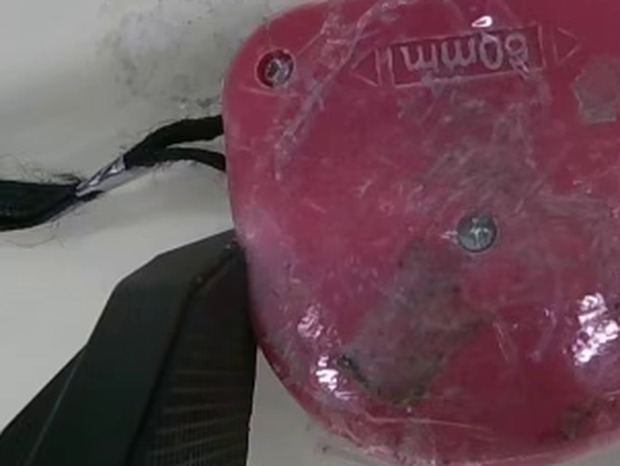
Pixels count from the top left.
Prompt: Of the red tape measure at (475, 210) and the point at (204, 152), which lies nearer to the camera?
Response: red tape measure at (475, 210)

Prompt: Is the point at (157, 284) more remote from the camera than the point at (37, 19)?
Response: No

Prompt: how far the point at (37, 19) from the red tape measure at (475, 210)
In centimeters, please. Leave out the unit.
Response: 6.6

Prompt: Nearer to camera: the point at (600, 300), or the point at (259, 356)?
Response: point at (600, 300)

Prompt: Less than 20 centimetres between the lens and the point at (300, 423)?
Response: Yes

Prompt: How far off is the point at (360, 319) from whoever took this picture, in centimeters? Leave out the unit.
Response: 9.0

